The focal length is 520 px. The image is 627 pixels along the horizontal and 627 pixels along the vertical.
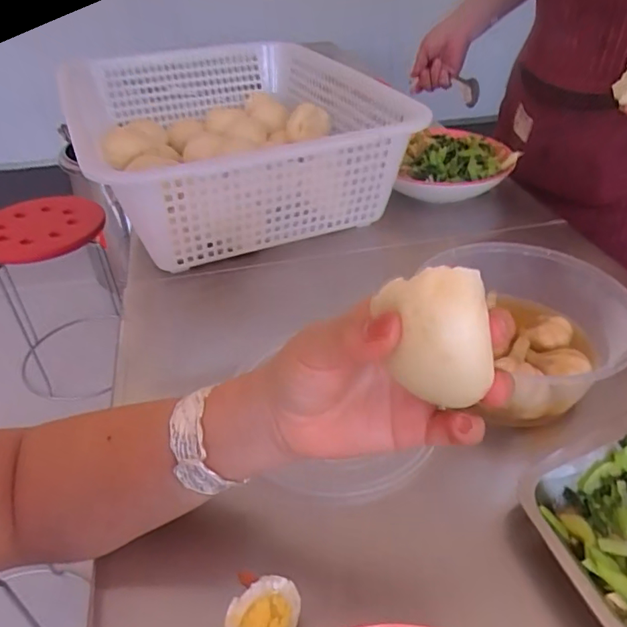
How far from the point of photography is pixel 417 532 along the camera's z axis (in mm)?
363

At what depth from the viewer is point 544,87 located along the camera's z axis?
0.773 meters

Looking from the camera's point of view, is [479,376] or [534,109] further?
[534,109]

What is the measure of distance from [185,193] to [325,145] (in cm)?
14.4

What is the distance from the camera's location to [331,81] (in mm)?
740

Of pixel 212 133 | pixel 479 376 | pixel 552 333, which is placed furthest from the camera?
pixel 212 133

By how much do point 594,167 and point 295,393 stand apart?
0.716m

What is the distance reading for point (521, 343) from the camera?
419 mm

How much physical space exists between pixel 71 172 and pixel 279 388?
1662 mm

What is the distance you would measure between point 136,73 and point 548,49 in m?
0.617

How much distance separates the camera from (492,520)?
1.192 ft

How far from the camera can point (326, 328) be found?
22.7 cm

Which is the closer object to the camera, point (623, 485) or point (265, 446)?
point (265, 446)

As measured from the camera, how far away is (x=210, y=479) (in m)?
0.285

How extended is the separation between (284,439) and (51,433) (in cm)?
16.3

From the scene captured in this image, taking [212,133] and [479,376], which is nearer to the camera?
[479,376]

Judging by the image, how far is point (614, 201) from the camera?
0.784m

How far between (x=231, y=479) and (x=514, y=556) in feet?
0.660

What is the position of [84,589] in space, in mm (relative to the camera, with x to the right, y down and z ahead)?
(-446, 536, 1015)

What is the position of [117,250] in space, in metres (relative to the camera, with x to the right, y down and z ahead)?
(-0.663, -0.214, 1.766)

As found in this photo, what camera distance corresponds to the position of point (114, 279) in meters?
1.794

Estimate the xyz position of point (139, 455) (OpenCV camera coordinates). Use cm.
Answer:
(-9.9, 8.1, 29.8)

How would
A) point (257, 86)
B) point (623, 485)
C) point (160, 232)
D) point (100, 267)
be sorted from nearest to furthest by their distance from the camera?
1. point (623, 485)
2. point (160, 232)
3. point (257, 86)
4. point (100, 267)
